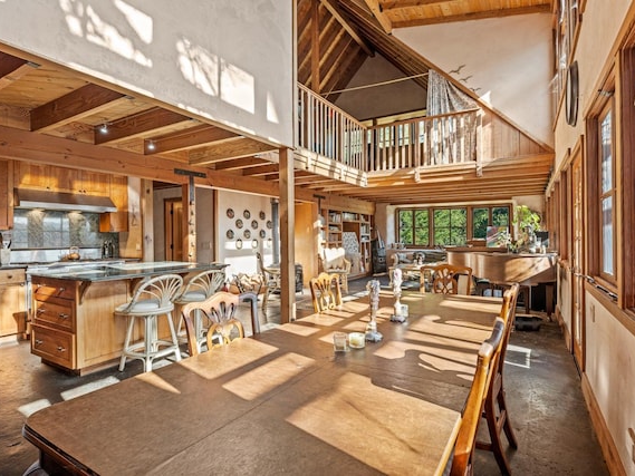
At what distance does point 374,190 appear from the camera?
27.8ft

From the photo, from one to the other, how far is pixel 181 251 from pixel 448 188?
6.27 metres

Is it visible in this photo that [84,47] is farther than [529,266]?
No

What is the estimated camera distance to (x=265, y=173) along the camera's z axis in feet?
20.7

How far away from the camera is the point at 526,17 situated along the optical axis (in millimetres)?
6070

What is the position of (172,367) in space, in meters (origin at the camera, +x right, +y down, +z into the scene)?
(-0.59, 0.53, 1.50)

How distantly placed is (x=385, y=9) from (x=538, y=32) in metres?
2.60

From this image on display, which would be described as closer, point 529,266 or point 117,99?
point 117,99

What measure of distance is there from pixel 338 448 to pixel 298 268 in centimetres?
635

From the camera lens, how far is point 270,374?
1419mm

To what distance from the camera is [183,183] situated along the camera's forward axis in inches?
216

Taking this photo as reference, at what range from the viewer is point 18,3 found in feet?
6.37

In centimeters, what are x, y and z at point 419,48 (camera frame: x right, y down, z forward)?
(194, -363, 694)

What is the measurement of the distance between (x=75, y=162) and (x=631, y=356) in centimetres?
516

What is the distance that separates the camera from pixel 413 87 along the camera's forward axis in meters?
10.1

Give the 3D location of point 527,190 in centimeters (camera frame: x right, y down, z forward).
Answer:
(510, -117, 877)

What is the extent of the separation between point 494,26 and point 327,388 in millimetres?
7249

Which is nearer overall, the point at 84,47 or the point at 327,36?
the point at 84,47

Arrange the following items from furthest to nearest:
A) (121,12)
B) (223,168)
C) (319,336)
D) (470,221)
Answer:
(470,221) > (223,168) > (121,12) > (319,336)

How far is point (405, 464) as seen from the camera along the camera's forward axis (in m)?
0.84

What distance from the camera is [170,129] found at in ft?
12.6

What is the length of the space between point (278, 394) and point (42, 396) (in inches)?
108

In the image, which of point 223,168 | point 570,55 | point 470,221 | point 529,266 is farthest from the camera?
point 470,221
